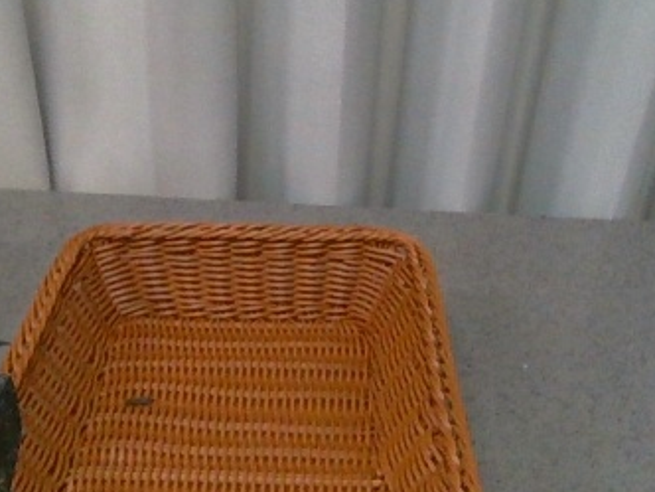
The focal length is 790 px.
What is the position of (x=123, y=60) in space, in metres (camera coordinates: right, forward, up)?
(-0.169, 0.634, 0.153)

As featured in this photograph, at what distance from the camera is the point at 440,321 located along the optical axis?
0.462m

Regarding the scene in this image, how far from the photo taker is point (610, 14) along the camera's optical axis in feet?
2.084

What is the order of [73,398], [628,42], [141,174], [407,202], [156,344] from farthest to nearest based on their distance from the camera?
[407,202] > [141,174] > [628,42] > [156,344] > [73,398]

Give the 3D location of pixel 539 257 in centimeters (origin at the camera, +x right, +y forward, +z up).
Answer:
(17.2, 66.0, -0.9)

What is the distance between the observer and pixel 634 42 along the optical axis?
63.8 cm

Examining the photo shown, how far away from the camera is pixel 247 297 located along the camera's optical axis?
1.777 ft

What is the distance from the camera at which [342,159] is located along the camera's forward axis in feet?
2.287

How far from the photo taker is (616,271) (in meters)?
0.645

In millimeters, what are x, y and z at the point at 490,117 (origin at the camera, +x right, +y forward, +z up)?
(138, 681, 110)

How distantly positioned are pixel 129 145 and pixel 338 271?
0.828 ft

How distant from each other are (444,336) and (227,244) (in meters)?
0.165

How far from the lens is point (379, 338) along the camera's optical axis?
51.5cm

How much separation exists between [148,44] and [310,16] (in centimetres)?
13.2

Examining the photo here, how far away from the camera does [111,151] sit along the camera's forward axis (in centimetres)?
68.6

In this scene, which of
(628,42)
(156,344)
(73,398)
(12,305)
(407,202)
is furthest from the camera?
(407,202)

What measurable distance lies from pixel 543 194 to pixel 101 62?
41.3 centimetres

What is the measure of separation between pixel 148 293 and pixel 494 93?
1.097 feet

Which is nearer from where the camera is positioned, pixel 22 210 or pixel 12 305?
pixel 12 305

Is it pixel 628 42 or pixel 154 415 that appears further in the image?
pixel 628 42

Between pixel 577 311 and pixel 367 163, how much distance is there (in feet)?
0.753

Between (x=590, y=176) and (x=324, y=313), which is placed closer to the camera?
(x=324, y=313)

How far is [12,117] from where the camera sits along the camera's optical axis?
2.156 ft
